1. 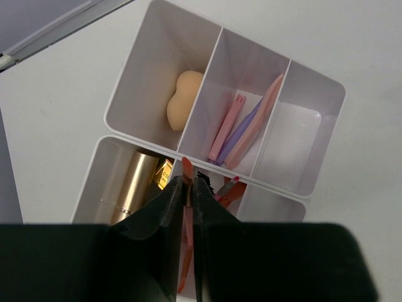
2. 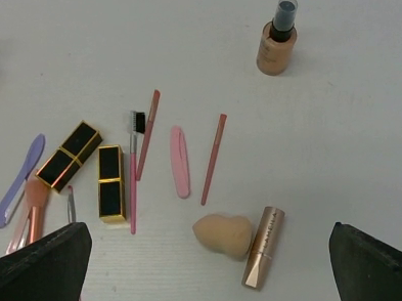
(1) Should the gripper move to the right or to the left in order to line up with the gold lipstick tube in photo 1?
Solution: left
